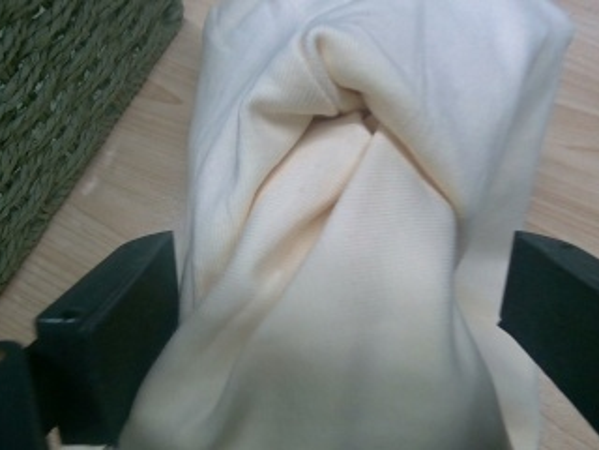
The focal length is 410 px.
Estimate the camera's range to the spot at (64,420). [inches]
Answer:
The spot at (64,420) sits about 2.5 inches away.
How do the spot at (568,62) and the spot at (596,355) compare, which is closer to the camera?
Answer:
The spot at (596,355) is in front.
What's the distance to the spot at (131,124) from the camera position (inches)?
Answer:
Roughly 6.9 inches from the viewpoint.
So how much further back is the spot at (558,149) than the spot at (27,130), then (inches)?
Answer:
The spot at (558,149) is farther by 2.0 inches.
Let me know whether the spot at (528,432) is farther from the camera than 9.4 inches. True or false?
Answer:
false
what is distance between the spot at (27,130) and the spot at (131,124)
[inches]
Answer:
Straight line: 2.0 inches.
